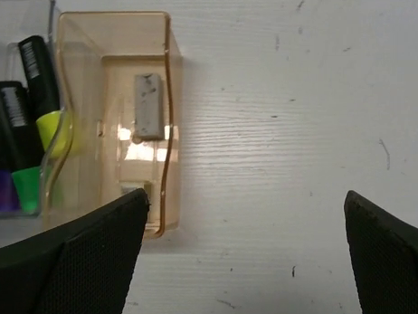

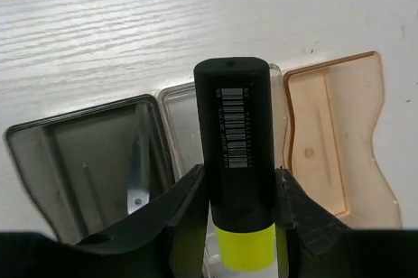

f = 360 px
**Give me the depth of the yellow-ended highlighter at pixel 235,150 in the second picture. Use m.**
Depth: 0.129 m.

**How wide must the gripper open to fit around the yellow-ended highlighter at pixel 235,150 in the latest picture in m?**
It's about 0.026 m across.

